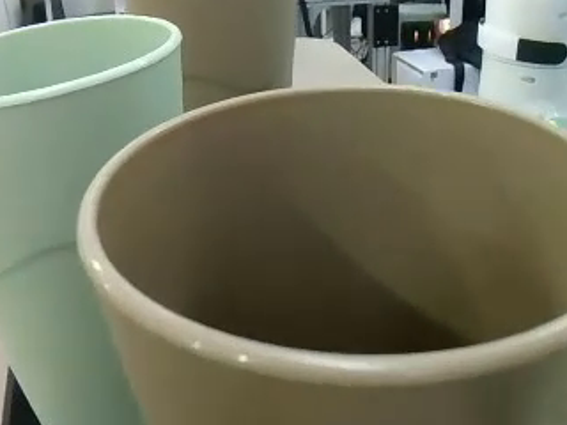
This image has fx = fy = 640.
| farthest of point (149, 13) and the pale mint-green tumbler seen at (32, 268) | Point (149, 13) |
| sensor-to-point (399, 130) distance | 11.9 centimetres |
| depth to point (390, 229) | 12.8 centimetres |
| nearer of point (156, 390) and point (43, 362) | Point (156, 390) |
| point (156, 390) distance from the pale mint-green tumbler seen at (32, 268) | 10.3 centimetres |
